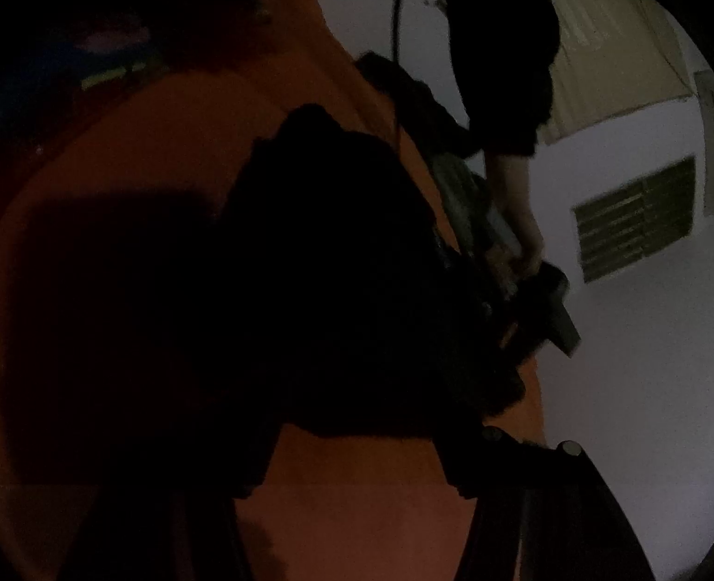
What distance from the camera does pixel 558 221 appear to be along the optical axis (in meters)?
1.05

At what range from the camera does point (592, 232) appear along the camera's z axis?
1041 mm

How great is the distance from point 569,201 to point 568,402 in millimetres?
893

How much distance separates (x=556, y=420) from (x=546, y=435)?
0.08m

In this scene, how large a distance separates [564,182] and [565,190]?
4.0cm

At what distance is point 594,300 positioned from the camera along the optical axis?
118.6cm

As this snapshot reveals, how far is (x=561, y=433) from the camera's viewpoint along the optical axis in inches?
34.12

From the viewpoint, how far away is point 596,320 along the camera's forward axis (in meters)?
1.11

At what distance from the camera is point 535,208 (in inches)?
40.80

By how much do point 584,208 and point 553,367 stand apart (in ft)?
2.51

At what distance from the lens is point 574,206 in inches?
38.72

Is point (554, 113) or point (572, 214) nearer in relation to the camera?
point (554, 113)

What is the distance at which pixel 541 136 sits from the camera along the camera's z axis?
2.682ft

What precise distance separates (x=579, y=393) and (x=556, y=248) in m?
0.69

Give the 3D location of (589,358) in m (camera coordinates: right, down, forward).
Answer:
(1.119, 0.311, 1.013)

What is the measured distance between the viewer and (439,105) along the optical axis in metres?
0.77

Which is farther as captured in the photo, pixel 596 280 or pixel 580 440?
pixel 596 280

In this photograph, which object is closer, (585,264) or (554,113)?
(554,113)

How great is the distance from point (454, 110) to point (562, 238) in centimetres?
78.5

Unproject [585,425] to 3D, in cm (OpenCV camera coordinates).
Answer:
(96.9, 55.4, 82.0)

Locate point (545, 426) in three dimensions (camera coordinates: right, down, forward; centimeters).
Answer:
(81.3, 57.4, 93.3)
